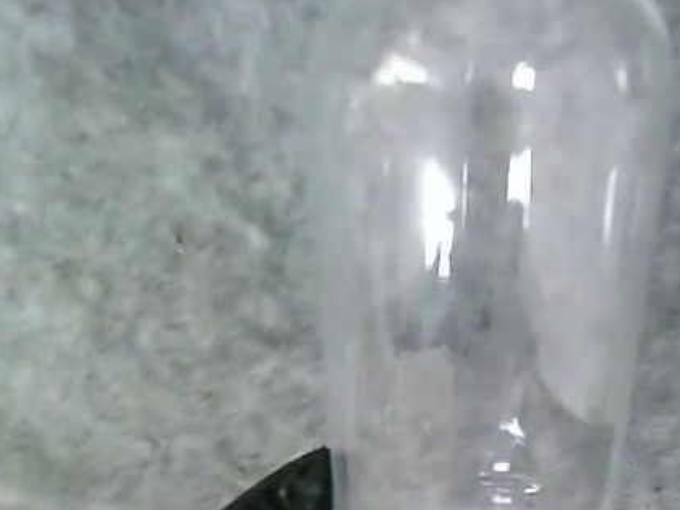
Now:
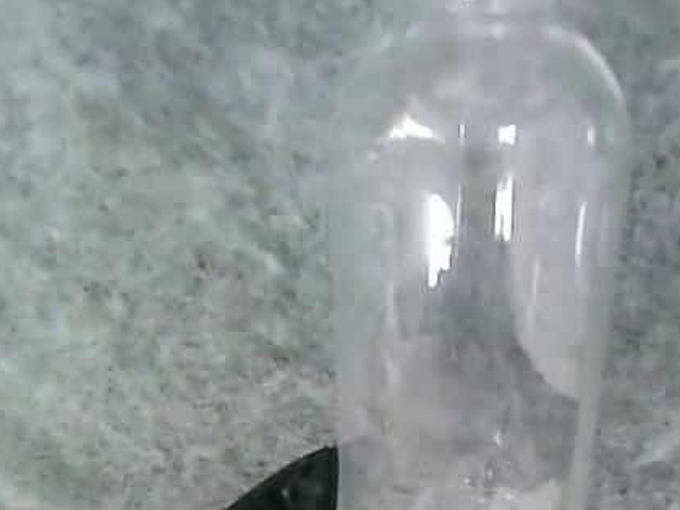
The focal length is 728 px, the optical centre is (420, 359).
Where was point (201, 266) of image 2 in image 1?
[179, 240]
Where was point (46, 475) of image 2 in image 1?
[29, 467]
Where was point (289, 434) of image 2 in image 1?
[283, 426]
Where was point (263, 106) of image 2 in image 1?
[236, 56]
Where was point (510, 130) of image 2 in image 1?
[527, 73]
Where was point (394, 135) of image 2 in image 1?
[387, 81]
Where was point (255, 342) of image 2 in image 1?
[241, 325]
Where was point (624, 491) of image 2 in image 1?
[659, 489]
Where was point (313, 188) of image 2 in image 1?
[298, 151]
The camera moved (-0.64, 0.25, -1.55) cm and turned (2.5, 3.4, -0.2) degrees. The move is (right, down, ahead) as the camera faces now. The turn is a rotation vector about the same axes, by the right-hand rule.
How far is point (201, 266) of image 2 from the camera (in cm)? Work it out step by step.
Same point in image 1: (179, 240)
Lens distortion: small
Corrected for the turn = (179, 240) rotated by (-2.5, -3.4, 0.2) degrees = (132, 269)
Parallax in x = 132 - 201 = -69 px
Pixels from centre = 132 - 420 = -288 px
Depth = (focal length * move right - pixels from centre * move ahead) / parallax = (728 * (-0.64) - (-288) * (-1.55)) / (-69) = (-465.92 - 446.4) / (-69) = -912.32 / (-69) = 13.2 cm
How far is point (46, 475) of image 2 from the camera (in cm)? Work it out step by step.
Same point in image 1: (29, 467)
Lens distortion: small
Corrected for the turn = (29, 467) rotated by (-2.5, -3.4, 0.2) degrees = (-32, 503)
Parallax in x = -32 - 46 = -78 px
Pixels from centre = -32 - 420 = -452 px
Depth = (focal length * move right - pixels from centre * move ahead) / parallax = (728 * (-0.64) - (-452) * (-1.55)) / (-78) = (-465.92 - 700.6) / (-78) = -1166.52 / (-78) = 15.0 cm
